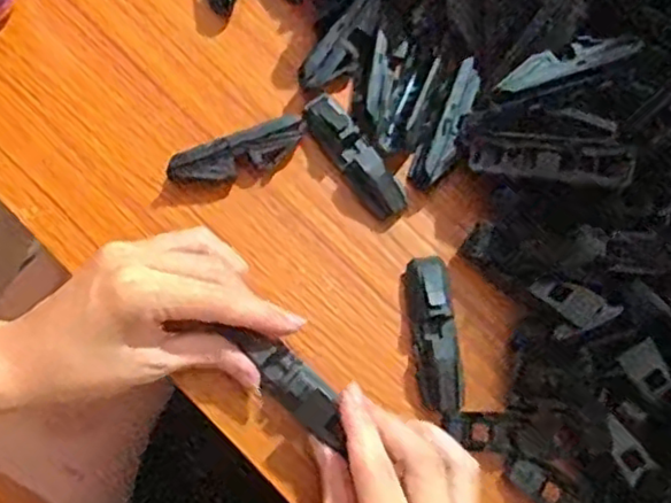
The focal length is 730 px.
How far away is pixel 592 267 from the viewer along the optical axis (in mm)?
336

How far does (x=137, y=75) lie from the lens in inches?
15.68

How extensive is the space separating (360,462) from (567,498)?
10.5 cm

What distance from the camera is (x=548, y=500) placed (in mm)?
339

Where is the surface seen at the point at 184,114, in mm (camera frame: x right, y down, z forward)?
(-82, -74, 392)

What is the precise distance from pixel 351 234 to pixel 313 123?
2.40 inches

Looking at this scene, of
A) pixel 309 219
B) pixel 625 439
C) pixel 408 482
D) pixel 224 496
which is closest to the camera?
pixel 408 482

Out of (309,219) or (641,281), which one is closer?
(641,281)

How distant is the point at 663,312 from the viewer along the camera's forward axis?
1.065ft

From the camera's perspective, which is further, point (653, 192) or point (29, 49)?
point (29, 49)

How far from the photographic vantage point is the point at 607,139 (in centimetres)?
34.2

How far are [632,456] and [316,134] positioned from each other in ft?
0.70

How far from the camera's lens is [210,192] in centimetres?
37.6

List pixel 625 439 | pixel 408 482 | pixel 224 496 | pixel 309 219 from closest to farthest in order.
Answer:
pixel 408 482
pixel 625 439
pixel 309 219
pixel 224 496

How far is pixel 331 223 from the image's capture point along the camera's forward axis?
37.8 centimetres

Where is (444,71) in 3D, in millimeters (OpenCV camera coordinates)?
(57, -95, 387)

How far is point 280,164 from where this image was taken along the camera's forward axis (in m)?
0.38

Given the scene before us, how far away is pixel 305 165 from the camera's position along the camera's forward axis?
38.0 centimetres

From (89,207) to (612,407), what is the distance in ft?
0.90

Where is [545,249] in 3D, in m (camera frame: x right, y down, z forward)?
(0.100, -0.001, 0.349)

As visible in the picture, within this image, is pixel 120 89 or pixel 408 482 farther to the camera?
pixel 120 89

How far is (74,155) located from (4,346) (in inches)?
4.57

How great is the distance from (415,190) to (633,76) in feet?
0.38
